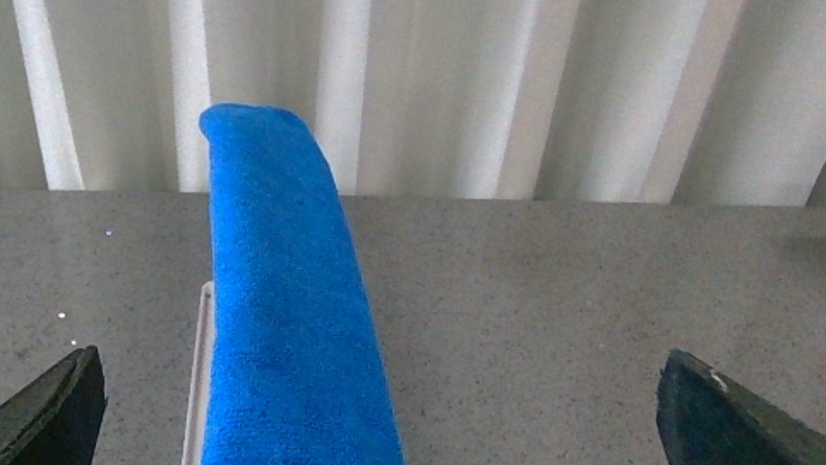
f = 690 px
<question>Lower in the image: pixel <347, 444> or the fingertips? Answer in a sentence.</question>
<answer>In the image, pixel <347, 444> appears lower than the fingertips.</answer>
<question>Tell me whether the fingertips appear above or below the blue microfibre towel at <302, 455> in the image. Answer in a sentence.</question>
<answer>The fingertips appear above the blue microfibre towel at <302, 455> in the image.</answer>
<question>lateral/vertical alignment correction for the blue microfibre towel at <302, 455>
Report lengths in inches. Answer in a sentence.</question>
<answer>The offset is 0.5 in left and 5.9 in down.</answer>
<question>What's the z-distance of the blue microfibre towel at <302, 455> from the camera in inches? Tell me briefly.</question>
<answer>11.1 in or so.</answer>
